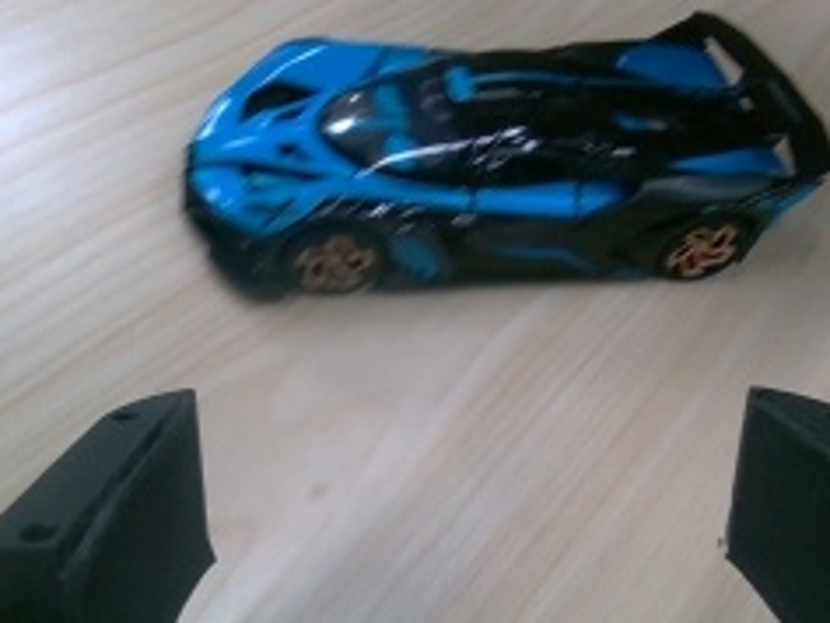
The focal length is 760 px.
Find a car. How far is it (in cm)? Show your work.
Location: (400, 166)
Edges: (189, 166), (829, 141)
Apparent size = √((829 - 189)² + (166 - 141)²) = 640 px
Real size ≈ 14.8 cm
Depth = focal length × real size / apparent size = 760 × 14.8 / 640 = 17.6 cm
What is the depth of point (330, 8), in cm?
24.2
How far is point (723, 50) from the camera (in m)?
0.20
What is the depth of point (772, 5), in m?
0.28
